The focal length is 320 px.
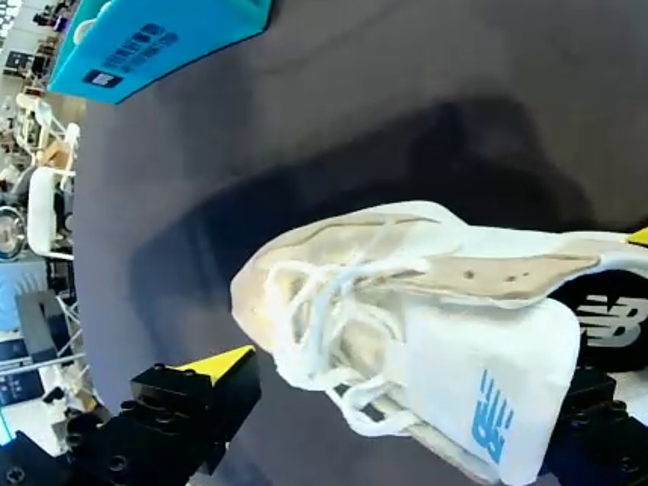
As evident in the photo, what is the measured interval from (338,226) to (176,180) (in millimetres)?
241

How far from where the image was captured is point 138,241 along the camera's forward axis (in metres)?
0.38

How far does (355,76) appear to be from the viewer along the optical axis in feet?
0.71

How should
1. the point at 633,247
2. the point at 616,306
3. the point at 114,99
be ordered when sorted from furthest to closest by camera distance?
the point at 114,99 → the point at 616,306 → the point at 633,247

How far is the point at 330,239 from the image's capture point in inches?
6.74

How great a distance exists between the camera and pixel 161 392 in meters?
0.07

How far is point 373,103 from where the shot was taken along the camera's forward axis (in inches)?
8.36

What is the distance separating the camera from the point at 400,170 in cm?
20.6

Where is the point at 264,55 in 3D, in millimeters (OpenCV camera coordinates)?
(-63, -174, 262)

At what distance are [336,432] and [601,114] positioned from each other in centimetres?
31.9

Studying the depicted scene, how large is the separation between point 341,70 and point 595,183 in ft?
0.66

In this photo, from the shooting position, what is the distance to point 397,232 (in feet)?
0.49

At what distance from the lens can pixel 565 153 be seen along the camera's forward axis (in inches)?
5.93

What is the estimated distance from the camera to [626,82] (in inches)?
4.69

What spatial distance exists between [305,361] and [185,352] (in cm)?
27.3

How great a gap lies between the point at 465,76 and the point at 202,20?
0.24 meters

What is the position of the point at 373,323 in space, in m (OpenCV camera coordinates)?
(0.017, 0.028, 0.109)

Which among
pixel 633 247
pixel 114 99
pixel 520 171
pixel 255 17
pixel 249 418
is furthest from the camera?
pixel 114 99

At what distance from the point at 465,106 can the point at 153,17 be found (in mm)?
286

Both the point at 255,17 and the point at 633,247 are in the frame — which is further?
the point at 255,17

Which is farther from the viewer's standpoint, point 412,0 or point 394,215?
point 412,0

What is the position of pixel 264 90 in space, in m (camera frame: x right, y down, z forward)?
(-0.058, -0.135, 0.262)

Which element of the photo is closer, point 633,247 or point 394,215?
point 633,247
